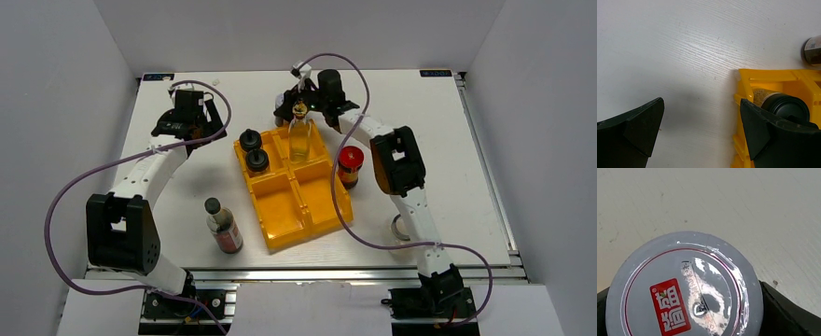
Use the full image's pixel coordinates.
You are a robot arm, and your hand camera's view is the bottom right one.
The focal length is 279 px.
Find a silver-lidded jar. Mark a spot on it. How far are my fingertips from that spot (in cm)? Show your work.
Where the fingertips would meet: pixel (693, 287), depth ≈ 14.9 cm
Silver-lidded jar: pixel (683, 308), depth ≈ 10.4 cm
Ahead = object depth - fingertip depth = 10.4 - 14.9 = -4.5 cm
Right of the fingertips ≈ -0.2 cm
Down from the fingertips ≈ 0.3 cm
Total distance = √(ahead² + right² + down²) = √((-4.5)² + (-0.2)² + 0.3²) = 4.5 cm
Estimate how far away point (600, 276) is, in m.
0.228
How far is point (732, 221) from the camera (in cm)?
22.3
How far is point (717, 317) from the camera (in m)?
0.102
